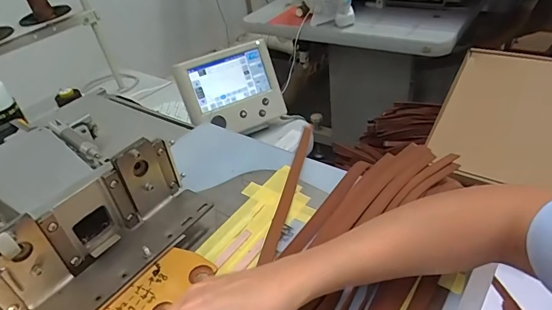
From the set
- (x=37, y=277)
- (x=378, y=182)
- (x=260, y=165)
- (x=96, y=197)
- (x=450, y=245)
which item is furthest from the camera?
(x=260, y=165)

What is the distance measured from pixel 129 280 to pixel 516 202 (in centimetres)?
36.4

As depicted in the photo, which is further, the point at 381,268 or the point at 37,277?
the point at 37,277

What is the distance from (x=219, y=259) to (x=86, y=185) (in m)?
0.161

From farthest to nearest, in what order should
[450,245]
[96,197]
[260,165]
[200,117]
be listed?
[200,117] → [260,165] → [96,197] → [450,245]

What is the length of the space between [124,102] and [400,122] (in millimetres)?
692

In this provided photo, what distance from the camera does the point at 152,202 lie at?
456 mm

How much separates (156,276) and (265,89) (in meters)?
0.509

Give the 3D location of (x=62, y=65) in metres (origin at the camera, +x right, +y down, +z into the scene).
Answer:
(-0.581, -0.243, 1.073)

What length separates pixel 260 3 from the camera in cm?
255.0

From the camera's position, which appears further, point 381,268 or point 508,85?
point 508,85

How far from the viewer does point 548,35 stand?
5.875 feet

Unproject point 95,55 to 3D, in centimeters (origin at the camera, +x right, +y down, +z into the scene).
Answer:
(-48.2, -26.7, 105.0)

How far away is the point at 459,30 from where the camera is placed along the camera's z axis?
1.222 meters

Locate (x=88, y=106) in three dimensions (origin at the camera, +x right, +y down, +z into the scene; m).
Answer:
(-0.394, -0.103, 0.827)

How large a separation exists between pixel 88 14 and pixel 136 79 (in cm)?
21.9

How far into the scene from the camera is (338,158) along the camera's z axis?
107.5 cm

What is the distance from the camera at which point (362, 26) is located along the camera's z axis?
1277mm

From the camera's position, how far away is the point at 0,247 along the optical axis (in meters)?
0.289

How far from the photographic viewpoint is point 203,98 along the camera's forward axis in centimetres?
77.5

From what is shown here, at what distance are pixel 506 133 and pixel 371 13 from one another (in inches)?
23.28

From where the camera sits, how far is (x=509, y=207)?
33.5 centimetres
